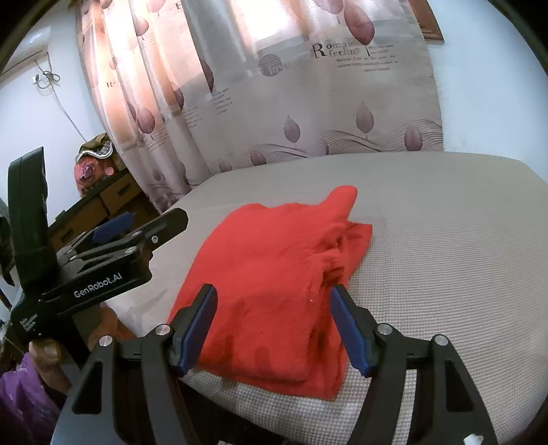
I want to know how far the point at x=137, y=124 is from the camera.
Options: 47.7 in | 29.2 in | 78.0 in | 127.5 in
29.2 in
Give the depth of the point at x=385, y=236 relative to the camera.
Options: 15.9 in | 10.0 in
10.0 in
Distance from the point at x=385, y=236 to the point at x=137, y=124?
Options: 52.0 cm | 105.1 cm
105.1 cm
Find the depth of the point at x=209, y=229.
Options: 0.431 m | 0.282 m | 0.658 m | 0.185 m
0.431 m
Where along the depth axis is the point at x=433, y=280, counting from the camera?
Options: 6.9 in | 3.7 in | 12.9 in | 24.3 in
6.9 in
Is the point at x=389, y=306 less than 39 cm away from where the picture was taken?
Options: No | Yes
Yes
